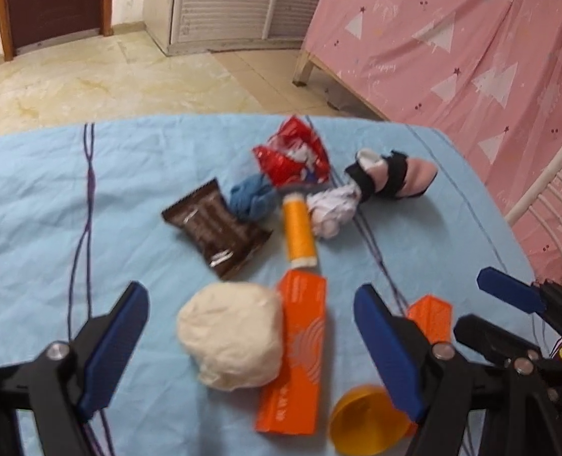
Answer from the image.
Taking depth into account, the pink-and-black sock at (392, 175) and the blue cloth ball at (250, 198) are 4.9 inches apart.
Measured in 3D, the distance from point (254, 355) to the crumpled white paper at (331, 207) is 4.8 inches.
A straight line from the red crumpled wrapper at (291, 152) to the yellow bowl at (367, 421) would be 7.3 inches long.
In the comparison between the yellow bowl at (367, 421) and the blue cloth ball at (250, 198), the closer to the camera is the yellow bowl.
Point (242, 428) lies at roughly 5.4 inches from the camera.
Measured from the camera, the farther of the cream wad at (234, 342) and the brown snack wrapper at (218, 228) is the brown snack wrapper.
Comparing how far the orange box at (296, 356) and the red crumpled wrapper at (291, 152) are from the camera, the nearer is the orange box.
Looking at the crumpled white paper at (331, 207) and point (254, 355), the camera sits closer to point (254, 355).
